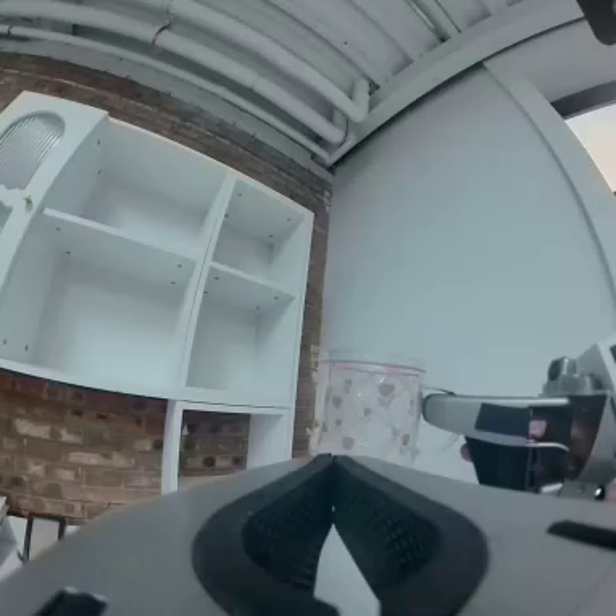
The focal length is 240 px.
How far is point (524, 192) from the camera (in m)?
0.598
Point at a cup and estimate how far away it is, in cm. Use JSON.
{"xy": [365, 408], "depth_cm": 16.0}
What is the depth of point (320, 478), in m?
0.093
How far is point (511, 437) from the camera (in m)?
0.135
